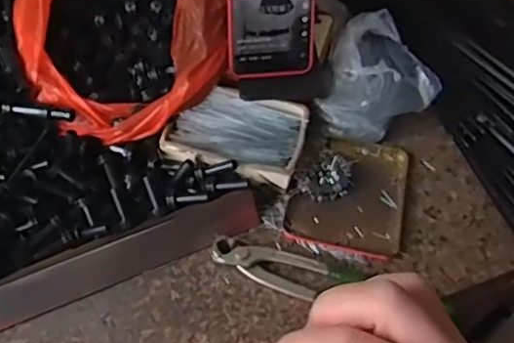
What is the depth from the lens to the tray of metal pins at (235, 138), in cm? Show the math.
Edges: (165, 128), (296, 164)
Real size parallel to the image plane ~ 12.9 cm
Apparent size = sqrt((296 - 165)**2 + (164 - 128)**2) = 136 px
Focal length ~ 590 px
Distance = focal length * real size / apparent size = 590 * 12.9 / 136 = 56.0 cm
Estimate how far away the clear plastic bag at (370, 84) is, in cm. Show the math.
Edges: (328, 133), (421, 62)
Real size parallel to the image plane ~ 11.5 cm
Apparent size = sqrt((421 - 328)**2 + (133 - 62)**2) = 117 px
Distance = focal length * real size / apparent size = 590 * 11.5 / 117 = 58.0 cm
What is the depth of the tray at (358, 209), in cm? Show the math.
Edges: (286, 203), (405, 203)
Real size parallel to the image plane ~ 11.0 cm
Apparent size = 405 - 286 = 119 px
Distance = focal length * real size / apparent size = 590 * 11.0 / 119 = 54.5 cm
